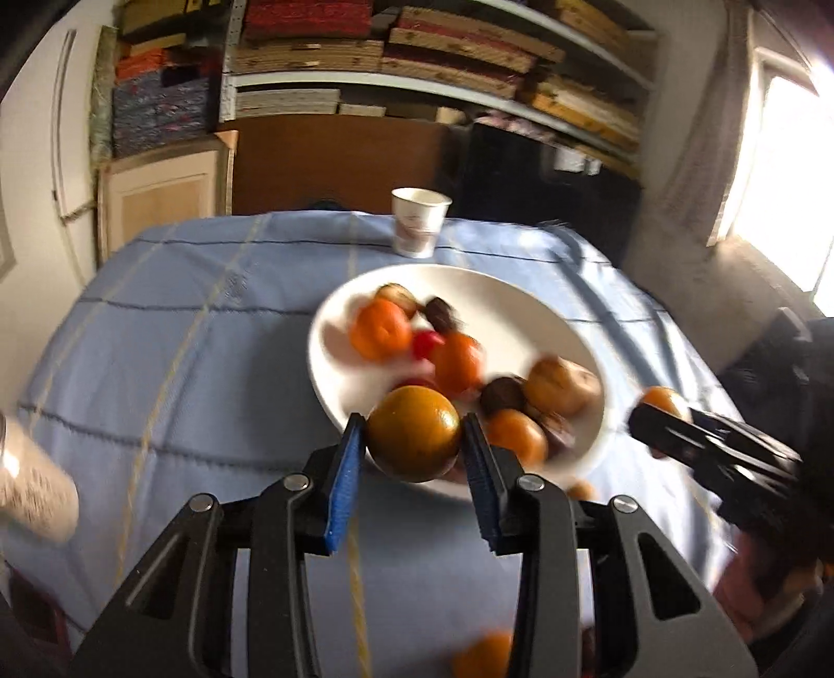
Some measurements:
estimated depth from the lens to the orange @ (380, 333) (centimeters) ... 23.7
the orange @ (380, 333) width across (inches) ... 1.9
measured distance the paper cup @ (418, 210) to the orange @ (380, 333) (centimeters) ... 21.6
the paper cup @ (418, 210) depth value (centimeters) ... 37.9
